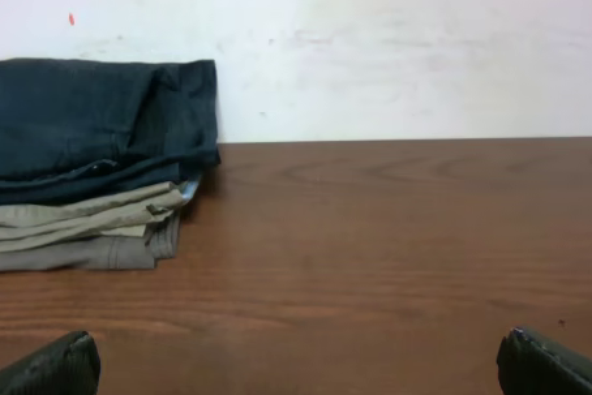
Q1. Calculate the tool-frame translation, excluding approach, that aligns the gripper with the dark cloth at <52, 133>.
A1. left 24.3 centimeters / down 4.9 centimeters

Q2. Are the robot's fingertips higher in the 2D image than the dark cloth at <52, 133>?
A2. no

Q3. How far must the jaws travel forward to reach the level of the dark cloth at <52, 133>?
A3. 32.6 centimeters

